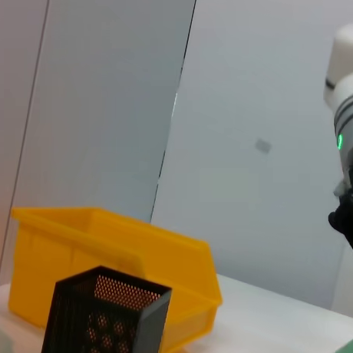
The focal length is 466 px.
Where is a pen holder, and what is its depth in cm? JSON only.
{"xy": [100, 319], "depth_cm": 34.3}
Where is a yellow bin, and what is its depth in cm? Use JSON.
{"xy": [123, 253], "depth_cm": 45.0}
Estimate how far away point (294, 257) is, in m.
0.96
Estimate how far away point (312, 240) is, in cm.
95.2
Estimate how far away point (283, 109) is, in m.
0.94
